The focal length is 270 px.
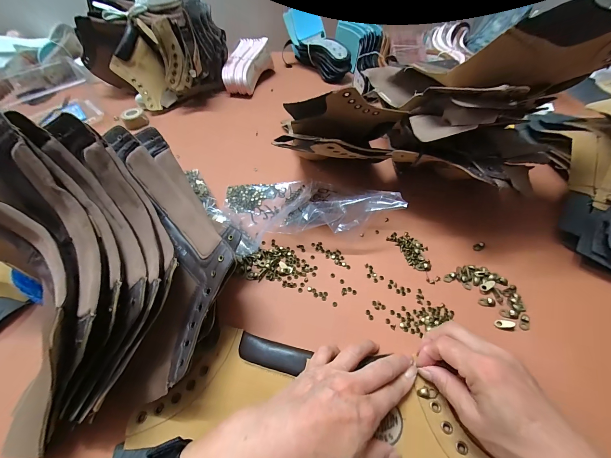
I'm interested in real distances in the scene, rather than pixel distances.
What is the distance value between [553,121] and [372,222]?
0.36 metres

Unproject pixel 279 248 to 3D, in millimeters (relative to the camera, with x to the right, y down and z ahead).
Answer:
(-35, 27, 366)

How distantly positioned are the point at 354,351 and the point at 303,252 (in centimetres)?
14.8

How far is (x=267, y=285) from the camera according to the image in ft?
1.09

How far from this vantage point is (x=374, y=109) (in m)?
0.34

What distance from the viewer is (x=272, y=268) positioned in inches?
13.60

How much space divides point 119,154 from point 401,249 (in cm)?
36.3

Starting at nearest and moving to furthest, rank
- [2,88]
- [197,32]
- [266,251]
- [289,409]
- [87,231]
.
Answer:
[289,409]
[87,231]
[266,251]
[197,32]
[2,88]

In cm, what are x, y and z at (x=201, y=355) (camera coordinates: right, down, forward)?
(-10.6, 12.9, 27.5)

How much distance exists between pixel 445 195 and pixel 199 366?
0.40m

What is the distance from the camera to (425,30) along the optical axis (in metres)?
0.66

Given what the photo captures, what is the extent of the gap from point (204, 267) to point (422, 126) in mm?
297

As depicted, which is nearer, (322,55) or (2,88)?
(322,55)

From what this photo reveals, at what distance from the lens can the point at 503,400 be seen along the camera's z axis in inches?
7.44

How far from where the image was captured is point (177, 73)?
1.883 ft

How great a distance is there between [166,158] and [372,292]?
301 mm

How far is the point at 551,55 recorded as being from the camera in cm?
27.1

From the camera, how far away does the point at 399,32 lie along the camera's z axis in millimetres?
659

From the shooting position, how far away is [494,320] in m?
0.30

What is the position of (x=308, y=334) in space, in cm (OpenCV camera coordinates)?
(0.4, 11.6, 29.4)

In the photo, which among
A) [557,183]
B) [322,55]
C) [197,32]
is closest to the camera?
[557,183]

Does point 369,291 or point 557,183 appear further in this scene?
point 557,183

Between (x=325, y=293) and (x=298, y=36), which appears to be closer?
(x=325, y=293)
